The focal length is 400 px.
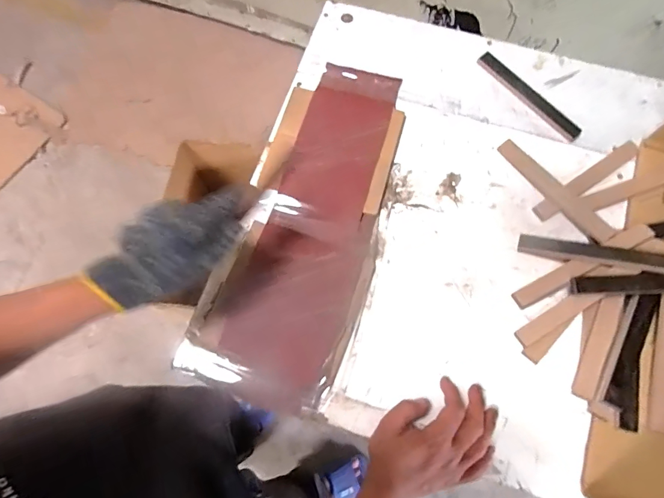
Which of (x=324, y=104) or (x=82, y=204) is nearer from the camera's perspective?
(x=324, y=104)

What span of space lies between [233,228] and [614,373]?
1.405 ft

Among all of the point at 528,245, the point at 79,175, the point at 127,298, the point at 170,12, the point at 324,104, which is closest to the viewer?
the point at 127,298

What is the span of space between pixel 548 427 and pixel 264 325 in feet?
1.104

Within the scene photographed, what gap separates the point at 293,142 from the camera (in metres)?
0.542

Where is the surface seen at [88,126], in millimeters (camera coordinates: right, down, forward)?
(-918, -461, 1514)

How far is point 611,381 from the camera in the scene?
1.397 ft

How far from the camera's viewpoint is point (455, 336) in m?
0.471

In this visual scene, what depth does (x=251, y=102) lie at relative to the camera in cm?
152.1

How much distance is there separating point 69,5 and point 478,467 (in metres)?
2.163

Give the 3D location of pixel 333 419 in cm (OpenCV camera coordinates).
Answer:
(0.2, 18.9, 44.6)

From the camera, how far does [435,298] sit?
48.7 centimetres

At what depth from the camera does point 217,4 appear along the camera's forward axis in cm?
154.1

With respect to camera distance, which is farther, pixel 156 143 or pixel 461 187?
pixel 156 143

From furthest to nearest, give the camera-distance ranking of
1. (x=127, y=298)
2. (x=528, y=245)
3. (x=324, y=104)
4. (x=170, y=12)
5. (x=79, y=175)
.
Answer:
(x=170, y=12), (x=79, y=175), (x=324, y=104), (x=528, y=245), (x=127, y=298)

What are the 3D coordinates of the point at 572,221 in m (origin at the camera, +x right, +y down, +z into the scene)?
(0.307, -0.036, 0.514)

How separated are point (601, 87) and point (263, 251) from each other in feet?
1.761

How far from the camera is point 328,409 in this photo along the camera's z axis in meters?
0.447

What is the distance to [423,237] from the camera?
0.512 meters

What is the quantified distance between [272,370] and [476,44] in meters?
0.541

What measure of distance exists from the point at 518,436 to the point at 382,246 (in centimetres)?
26.0

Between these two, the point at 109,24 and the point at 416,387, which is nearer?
the point at 416,387

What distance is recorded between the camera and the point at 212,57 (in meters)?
1.579
